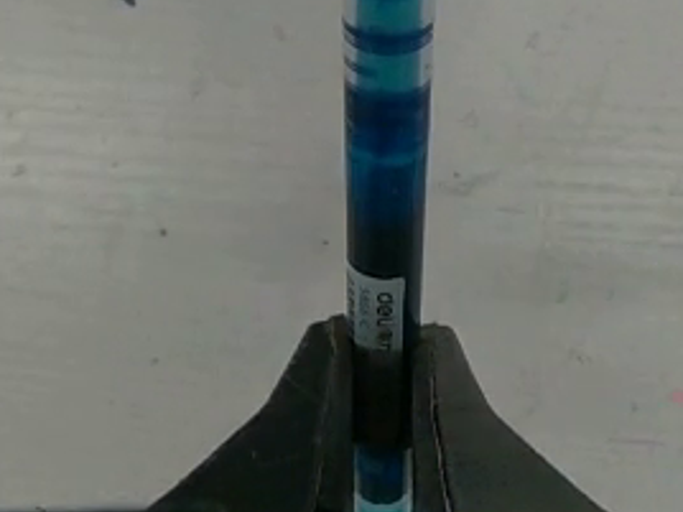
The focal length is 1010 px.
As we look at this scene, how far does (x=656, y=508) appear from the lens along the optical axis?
22.7 cm

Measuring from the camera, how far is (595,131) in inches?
7.76

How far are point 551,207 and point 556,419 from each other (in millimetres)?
49

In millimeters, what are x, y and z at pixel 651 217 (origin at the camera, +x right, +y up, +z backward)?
(63, 8, -203)

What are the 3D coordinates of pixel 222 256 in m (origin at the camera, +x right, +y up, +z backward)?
(-0.025, 0.000, -0.213)

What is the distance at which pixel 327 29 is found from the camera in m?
0.194

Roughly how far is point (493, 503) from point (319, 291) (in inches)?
5.20

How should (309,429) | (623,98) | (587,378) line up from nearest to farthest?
(309,429) → (623,98) → (587,378)

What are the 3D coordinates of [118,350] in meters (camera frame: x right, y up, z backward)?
(-0.048, -0.020, -0.222)

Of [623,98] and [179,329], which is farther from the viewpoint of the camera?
[179,329]

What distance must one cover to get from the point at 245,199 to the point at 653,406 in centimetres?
9.9

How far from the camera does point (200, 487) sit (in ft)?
0.290

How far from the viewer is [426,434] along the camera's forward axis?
0.101m

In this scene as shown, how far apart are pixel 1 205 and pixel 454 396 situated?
0.133m

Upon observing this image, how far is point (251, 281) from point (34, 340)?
0.050 metres

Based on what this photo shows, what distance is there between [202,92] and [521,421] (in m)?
0.098

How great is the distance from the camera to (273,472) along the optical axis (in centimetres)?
9.1

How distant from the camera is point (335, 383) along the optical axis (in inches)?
4.61

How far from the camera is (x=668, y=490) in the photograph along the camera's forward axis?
0.225 metres

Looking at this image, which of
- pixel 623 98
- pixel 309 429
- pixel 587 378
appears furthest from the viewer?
pixel 587 378

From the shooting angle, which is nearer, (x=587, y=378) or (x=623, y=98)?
(x=623, y=98)

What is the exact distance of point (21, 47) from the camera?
20.0cm

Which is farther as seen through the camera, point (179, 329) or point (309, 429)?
point (179, 329)
